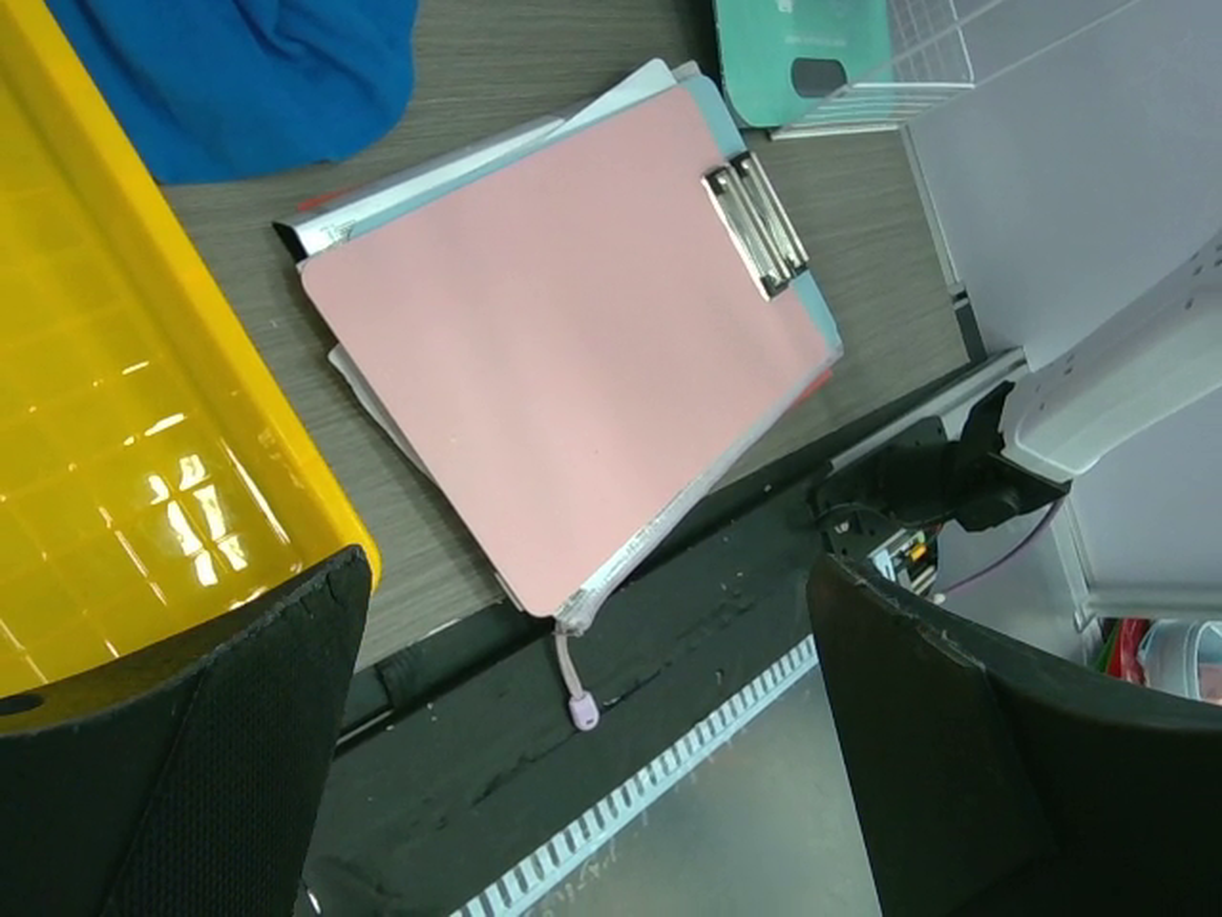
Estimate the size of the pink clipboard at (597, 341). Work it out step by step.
Actual size: about 21.8 cm
Edge pixels: (487, 175), (690, 481)
Apparent size = sqrt((690 - 487)^2 + (481 - 175)^2) = 367 px
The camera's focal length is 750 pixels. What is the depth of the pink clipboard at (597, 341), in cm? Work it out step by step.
Distance = focal length * actual size / apparent size = 750 * 21.8 / 367 = 44.6 cm
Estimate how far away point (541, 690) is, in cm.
42.5
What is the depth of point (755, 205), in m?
0.534
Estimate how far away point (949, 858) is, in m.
0.089
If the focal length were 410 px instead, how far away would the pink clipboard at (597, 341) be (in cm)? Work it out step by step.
Distance = focal length * actual size / apparent size = 410 * 21.8 / 367 = 24.4 cm
